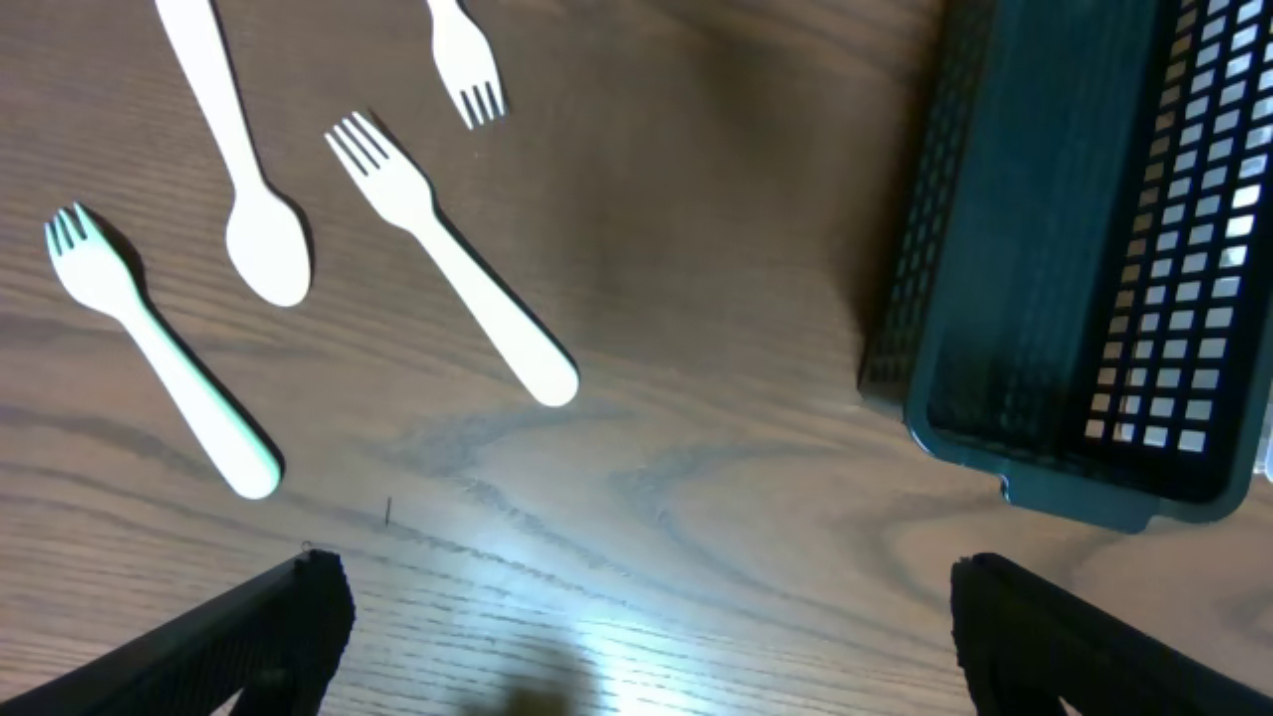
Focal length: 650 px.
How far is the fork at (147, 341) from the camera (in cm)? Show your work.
Real size ≈ 15.8 cm
Edge pixels: (52, 218), (266, 495)
Apparent size = √((266 − 52)² + (495 − 218)²) = 350 px
Depth = focal length × real size / apparent size = 650 × 15.8 / 350 = 29.3 cm
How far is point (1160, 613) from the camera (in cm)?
31.3
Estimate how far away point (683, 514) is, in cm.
30.3
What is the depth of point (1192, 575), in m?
0.31
